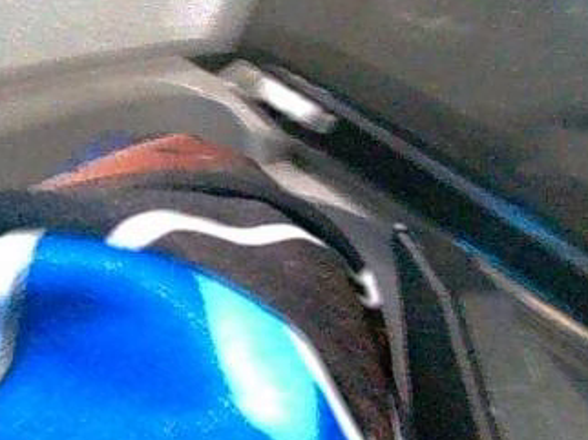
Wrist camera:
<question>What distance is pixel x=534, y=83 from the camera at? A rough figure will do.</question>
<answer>30 centimeters</answer>
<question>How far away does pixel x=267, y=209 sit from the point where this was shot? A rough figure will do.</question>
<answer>9 centimeters</answer>
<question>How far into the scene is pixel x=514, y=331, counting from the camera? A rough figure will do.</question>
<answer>8 centimeters</answer>
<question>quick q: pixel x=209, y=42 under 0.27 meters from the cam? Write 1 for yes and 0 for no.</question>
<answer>0</answer>
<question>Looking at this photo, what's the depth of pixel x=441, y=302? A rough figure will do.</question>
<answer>8 centimeters</answer>
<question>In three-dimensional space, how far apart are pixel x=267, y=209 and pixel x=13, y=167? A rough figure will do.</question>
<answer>20 centimeters</answer>
